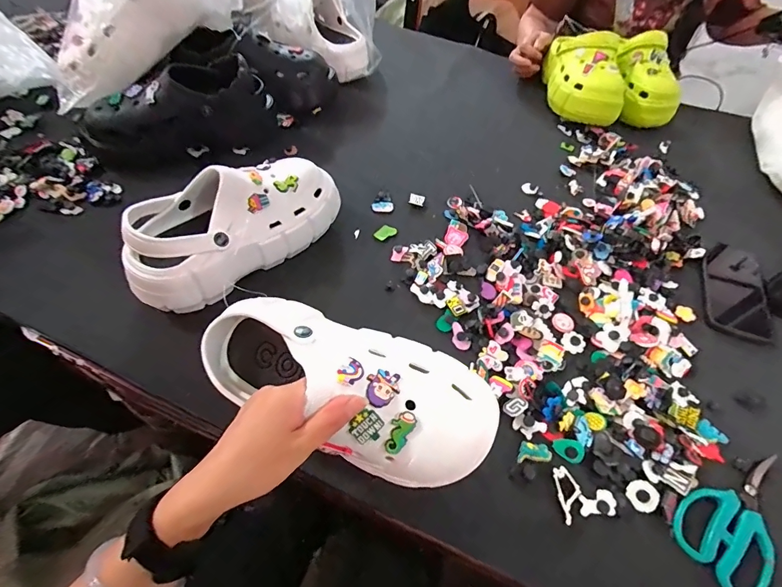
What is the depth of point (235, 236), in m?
0.455
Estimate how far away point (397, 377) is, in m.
0.306
